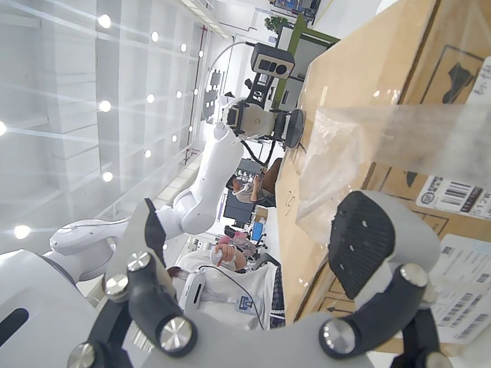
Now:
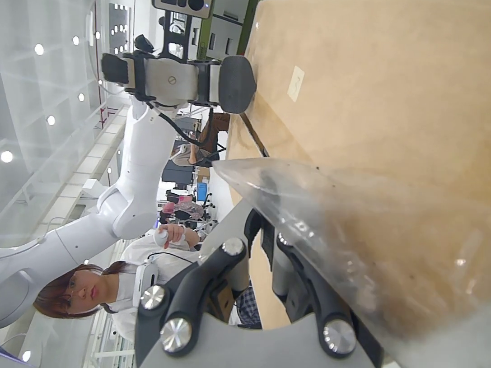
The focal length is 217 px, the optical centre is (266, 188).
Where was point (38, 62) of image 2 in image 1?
[147, 108]
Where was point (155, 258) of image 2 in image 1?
[205, 271]
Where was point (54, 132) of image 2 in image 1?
[148, 164]
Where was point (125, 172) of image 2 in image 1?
[200, 179]
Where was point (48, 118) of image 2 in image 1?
[146, 151]
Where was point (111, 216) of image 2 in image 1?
[182, 213]
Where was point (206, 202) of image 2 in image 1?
[259, 241]
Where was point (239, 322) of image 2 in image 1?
hidden
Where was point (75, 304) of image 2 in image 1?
hidden
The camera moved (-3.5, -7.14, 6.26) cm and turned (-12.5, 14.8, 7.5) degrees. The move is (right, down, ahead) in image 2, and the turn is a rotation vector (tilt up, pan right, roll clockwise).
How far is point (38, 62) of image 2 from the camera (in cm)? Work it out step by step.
In image 1: (147, 108)
Lens distortion: too large to triangulate
Estimated depth ≈ 369.8 cm
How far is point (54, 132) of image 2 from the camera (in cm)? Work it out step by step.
In image 1: (148, 164)
Lens distortion: too large to triangulate
Estimated depth ≈ 436.4 cm
